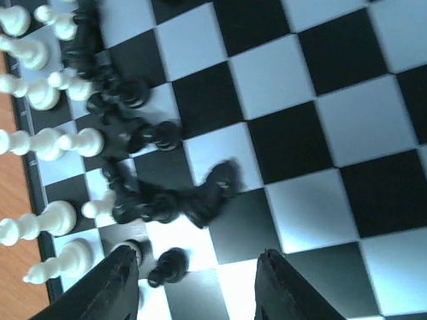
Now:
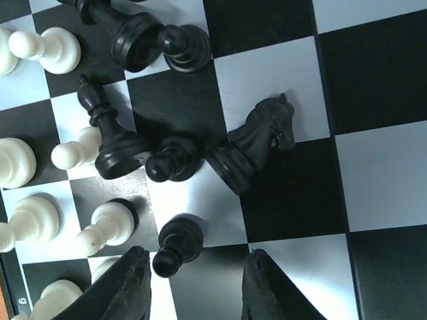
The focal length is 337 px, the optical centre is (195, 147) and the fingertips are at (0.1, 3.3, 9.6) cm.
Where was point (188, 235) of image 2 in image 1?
[174, 261]
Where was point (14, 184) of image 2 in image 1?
[61, 232]
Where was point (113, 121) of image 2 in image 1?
[122, 185]
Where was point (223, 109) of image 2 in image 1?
[191, 173]
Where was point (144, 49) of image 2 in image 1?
[139, 138]
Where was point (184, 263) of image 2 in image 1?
[173, 282]
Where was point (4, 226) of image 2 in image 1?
[54, 259]
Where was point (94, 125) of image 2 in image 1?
[111, 188]
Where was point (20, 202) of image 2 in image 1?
[65, 245]
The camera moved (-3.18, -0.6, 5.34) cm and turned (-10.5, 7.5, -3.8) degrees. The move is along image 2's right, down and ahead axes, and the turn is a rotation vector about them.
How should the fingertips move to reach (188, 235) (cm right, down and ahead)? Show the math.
In image 1: (174, 261)
Lens distortion: small
With the camera's turn undone = (174, 261) rotated by (10.5, -7.5, 3.8) degrees = (126, 194)
Shift in x = 126 - 188 = -62 px
Pixels from centre = 126 - 195 = -69 px
Depth = (focal length * move right - pixels from centre * move ahead) / shift = (337 * (-3.18) - (-69) * 5.34) / (-62) = (-1071.66 - (-368.46)) / (-62) = -703.2 / (-62) = 11.3 cm
Right of the camera = (x - centre x) * depth / focal length = (188 - 195) * 11.3 / 337 = -0.2 cm
Down from the camera = (y - centre y) * depth / focal length = (235 - 147) * 11.3 / 337 = 3.0 cm
From the fingertips = (right, down, depth) - fingertips = (-0.2, 3.0, 11.3) - (0.1, 3.3, 9.6) = (-0.3, -0.3, 1.7) cm
Would closing now pinch that exact spot? no
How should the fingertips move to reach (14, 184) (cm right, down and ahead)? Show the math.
In image 1: (61, 232)
Lens distortion: small
With the camera's turn undone = (61, 232) rotated by (10.5, -7.5, 3.8) degrees = (8, 161)
Shift in y = 161 - 184 = -23 px
Pixels from centre = 161 - 147 = 14 px
Depth = (focal length * move down - pixels from centre * move ahead) / shift = (337 * (-0.6) - 14 * 5.34) / (-23) = (-202.2 - 74.76) / (-23) = -276.96 / (-23) = 12.0 cm
Right of the camera = (x - centre x) * depth / focal length = (14 - 195) * 12.0 / 337 = -6.4 cm
Down from the camera = (y - centre y) * depth / focal length = (184 - 147) * 12.0 / 337 = 1.3 cm
From the fingertips = (right, down, depth) - fingertips = (-6.4, 1.3, 12.0) - (0.1, 3.3, 9.6) = (-6.5, -2.0, 2.4) cm
Would closing now pinch that exact spot? no
